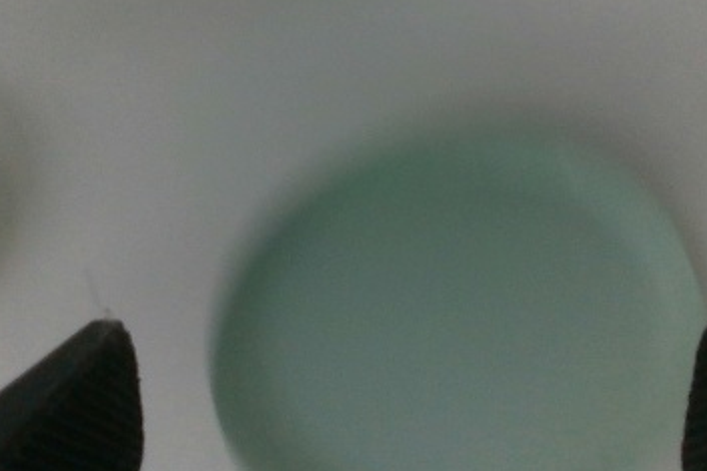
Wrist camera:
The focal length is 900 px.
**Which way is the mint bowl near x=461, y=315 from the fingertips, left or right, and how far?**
34 mm right, roughly.

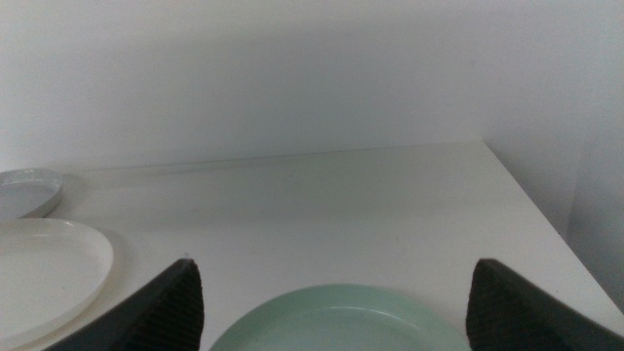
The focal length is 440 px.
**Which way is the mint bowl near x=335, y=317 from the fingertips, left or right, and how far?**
14 mm right, roughly.

